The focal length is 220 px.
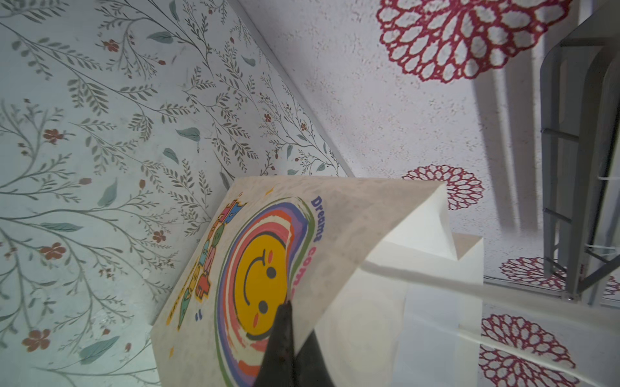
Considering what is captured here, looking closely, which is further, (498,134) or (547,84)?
(498,134)

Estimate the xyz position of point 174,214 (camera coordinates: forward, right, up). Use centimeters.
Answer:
(28.7, -15.4, -2.8)

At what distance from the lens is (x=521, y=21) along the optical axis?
0.268m

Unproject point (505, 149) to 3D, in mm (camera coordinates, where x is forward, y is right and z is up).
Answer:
(394, 388, 73)

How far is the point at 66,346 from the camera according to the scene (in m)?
0.215

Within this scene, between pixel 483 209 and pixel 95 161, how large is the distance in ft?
2.420

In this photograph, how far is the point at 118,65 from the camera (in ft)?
0.834

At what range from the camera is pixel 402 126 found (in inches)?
17.65

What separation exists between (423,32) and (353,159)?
29.1cm

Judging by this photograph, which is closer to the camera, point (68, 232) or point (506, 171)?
point (68, 232)

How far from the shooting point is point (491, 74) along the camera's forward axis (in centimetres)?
32.1

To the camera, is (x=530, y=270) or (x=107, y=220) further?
(x=530, y=270)

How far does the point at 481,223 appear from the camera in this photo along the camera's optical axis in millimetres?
561

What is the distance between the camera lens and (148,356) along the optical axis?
0.855ft

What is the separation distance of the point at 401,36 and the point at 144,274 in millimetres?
470

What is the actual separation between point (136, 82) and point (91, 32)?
0.186 ft

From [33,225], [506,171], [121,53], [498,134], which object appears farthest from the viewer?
[506,171]

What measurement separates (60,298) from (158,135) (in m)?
0.188

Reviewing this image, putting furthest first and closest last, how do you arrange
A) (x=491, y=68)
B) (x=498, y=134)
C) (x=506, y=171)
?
(x=506, y=171)
(x=498, y=134)
(x=491, y=68)

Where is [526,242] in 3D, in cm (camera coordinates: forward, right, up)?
(54.3, 58.6, -11.7)

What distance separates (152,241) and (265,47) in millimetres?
368

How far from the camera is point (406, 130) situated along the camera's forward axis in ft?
1.473

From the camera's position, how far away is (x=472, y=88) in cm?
34.5
